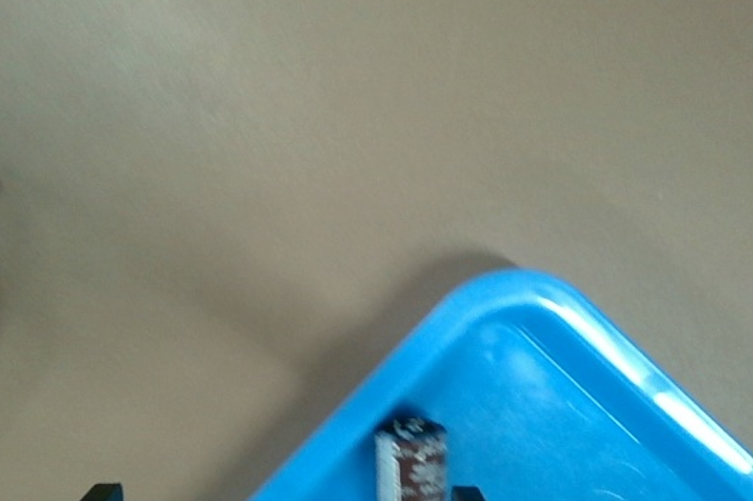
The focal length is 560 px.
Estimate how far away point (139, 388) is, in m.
0.255
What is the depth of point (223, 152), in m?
0.239
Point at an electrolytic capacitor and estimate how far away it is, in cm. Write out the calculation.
Position in the image: (410, 444)
Edges: (377, 478), (446, 478)
Size in pixels = 446 - 377 = 69 px
Real size: about 2.8 cm
Depth = focal length * real size / size in pixels = 560 * 2.8 / 69 = 22.7 cm
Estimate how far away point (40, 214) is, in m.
0.248
